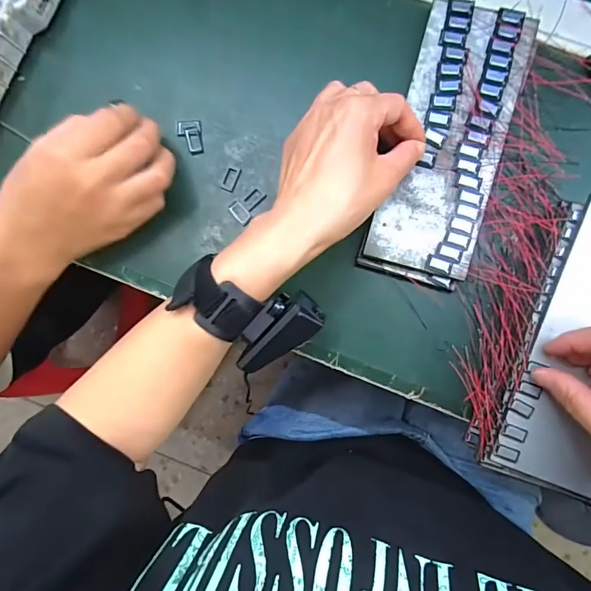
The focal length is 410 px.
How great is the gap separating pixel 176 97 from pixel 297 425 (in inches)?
13.95

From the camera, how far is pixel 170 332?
26.4cm

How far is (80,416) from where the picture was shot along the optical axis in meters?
0.26

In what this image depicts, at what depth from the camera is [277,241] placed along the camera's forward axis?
0.840 feet

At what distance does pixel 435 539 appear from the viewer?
24.5cm

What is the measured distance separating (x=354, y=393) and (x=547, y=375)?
0.24 m

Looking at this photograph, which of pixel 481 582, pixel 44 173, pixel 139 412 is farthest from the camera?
pixel 44 173

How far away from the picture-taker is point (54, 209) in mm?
294

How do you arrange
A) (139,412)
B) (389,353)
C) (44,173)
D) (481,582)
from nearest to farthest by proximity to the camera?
(481,582) → (139,412) → (44,173) → (389,353)

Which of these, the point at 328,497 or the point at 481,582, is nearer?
the point at 481,582

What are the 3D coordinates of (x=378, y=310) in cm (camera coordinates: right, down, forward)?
(7.0, 1.3, 33.7)

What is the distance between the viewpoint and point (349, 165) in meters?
0.25

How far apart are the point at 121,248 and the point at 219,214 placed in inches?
3.48

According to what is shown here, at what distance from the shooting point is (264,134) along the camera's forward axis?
0.35m

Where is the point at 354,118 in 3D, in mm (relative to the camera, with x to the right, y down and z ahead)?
(36, -106, 250)

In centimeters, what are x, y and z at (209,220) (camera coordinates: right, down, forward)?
(-7.2, -6.3, 35.1)

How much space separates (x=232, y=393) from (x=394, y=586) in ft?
2.90

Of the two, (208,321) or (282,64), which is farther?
(282,64)

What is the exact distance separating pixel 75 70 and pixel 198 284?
0.25 m

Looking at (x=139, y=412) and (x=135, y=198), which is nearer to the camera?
(x=139, y=412)

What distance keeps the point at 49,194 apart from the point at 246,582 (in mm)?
273

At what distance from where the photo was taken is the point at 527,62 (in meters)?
0.31

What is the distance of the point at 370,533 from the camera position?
0.24 metres
